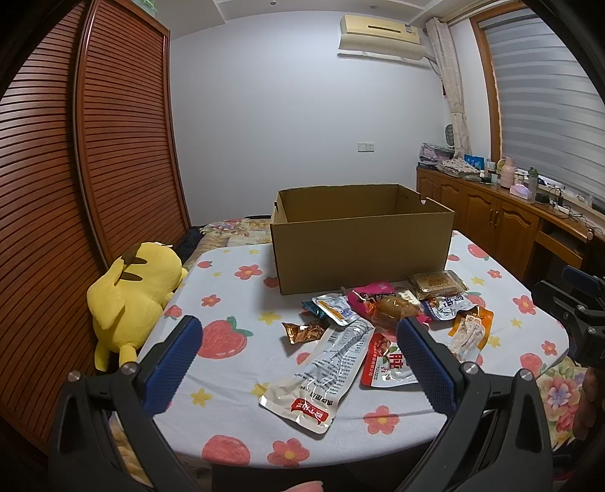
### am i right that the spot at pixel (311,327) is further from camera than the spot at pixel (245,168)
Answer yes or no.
no

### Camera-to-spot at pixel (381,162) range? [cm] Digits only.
214

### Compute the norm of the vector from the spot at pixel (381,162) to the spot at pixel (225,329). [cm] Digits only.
228

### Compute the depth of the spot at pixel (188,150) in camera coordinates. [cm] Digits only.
195

